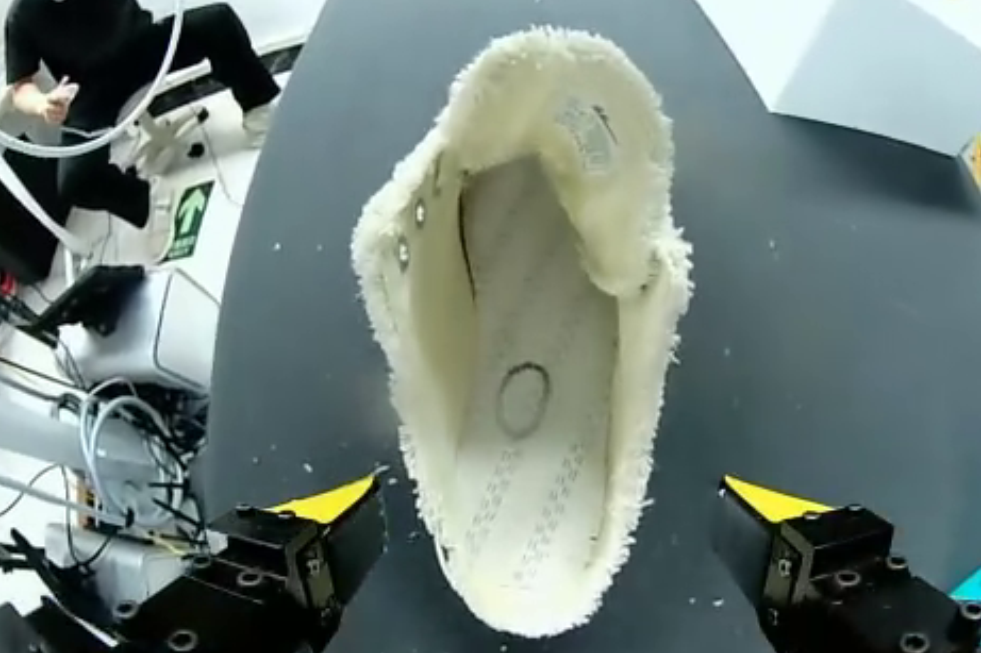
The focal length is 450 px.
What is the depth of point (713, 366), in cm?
21.3
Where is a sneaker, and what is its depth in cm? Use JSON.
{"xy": [533, 315], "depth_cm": 20.3}
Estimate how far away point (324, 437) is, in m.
0.184
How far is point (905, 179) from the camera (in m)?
0.288
